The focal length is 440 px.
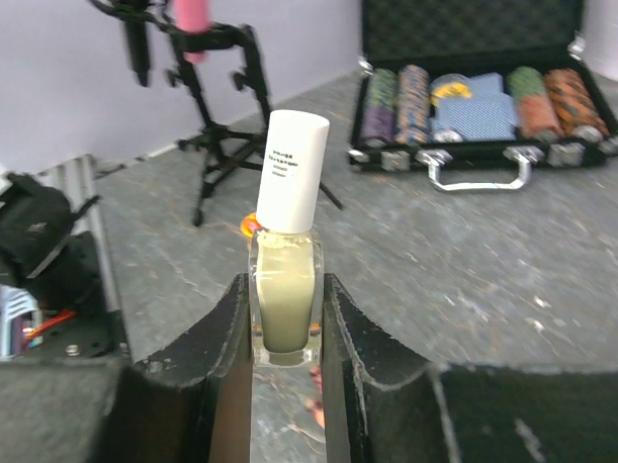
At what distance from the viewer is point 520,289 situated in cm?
40.3

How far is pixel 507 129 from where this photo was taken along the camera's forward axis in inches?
20.70

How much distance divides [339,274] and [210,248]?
158 millimetres

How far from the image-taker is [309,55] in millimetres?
784

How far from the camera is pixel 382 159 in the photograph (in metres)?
0.526

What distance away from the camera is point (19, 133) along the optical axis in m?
0.648

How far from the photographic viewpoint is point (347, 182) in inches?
21.58

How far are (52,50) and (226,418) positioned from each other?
2.280ft

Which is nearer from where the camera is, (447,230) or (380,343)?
(380,343)

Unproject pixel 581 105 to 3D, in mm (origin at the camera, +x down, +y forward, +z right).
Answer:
(-146, 513, 315)

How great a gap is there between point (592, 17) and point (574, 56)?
85mm

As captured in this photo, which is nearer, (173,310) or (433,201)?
(173,310)

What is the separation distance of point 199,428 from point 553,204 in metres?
0.496

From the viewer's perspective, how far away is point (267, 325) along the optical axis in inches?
4.63

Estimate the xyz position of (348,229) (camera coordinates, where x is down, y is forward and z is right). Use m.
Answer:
(-0.002, 0.490, 0.044)

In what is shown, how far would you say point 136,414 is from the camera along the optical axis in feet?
0.126
